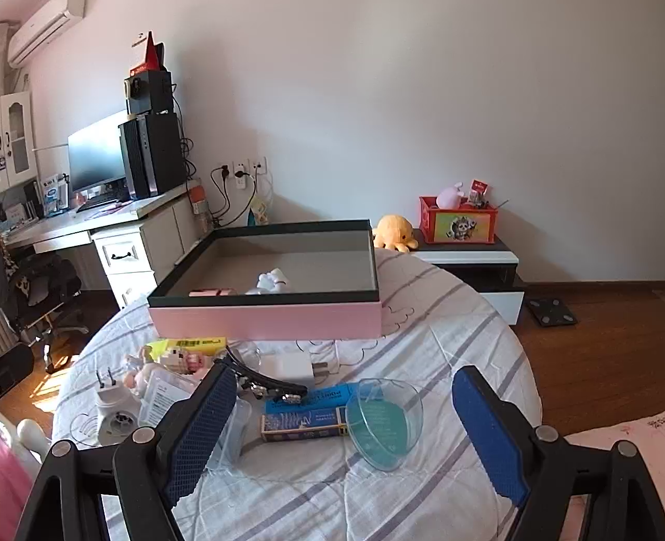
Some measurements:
How far into the scene is the surface at x=474, y=225, counting from the camera?
Answer:
128.7 cm
I need the actual distance from the surface at x=462, y=60 to the surface at x=242, y=435, not the on-screen one.
Answer:
159.2 cm
What is the range offset of the surface at x=564, y=262 behind the surface at x=285, y=477?
Answer:
132.1 cm
distance camera the surface at x=477, y=238
Answer:
130.9 cm
